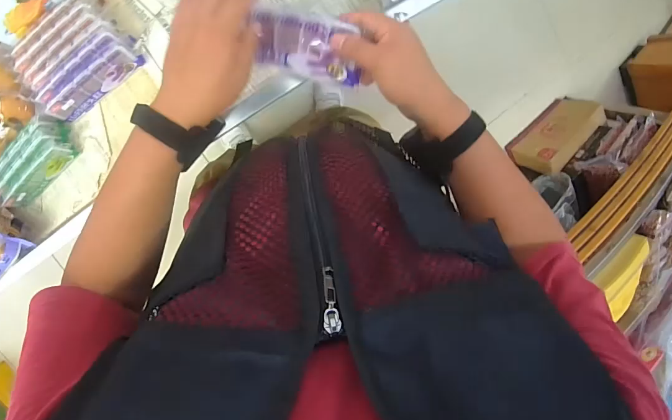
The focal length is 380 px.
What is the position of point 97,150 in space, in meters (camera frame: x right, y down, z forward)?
(-0.363, -0.090, 0.500)

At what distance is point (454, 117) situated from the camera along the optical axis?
34.4 centimetres

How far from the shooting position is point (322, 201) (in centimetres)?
27.0

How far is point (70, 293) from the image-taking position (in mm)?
260

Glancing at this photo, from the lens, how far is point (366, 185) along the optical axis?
0.290m

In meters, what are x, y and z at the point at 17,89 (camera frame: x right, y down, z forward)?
(-0.444, -0.171, 0.381)

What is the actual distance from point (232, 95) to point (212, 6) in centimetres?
8.4

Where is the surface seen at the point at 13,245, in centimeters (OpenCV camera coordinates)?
(-50.3, 6.9, 44.5)

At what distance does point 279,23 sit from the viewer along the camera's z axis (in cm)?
36.4

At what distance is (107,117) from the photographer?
491mm

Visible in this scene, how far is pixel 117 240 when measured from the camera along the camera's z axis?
286 millimetres

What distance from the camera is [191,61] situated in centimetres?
29.1

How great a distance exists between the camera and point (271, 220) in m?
0.268
